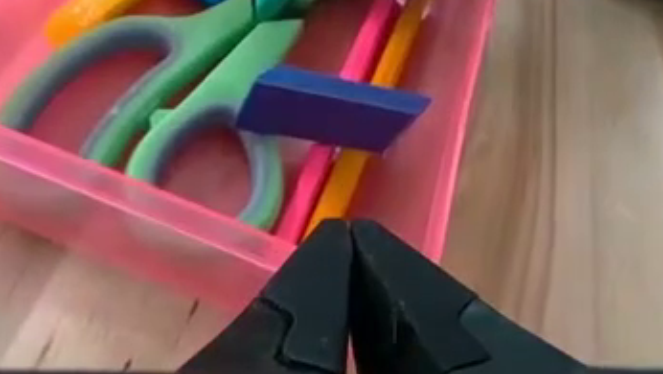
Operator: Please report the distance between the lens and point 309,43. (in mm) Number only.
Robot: 196
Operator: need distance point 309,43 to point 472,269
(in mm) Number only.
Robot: 86
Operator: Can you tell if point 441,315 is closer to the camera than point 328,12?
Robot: yep
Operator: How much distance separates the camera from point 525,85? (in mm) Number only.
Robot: 206
